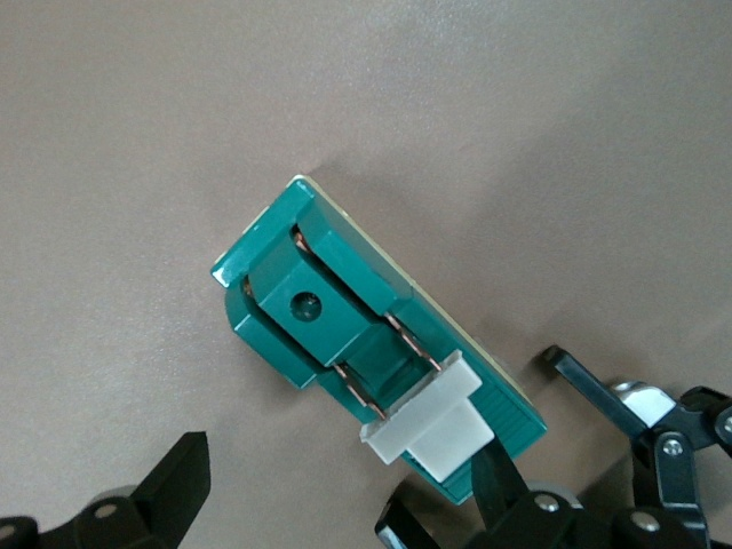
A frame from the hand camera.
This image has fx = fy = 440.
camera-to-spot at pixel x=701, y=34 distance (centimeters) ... 15
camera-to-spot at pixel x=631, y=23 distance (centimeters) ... 15
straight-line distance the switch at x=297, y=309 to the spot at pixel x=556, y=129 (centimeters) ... 11
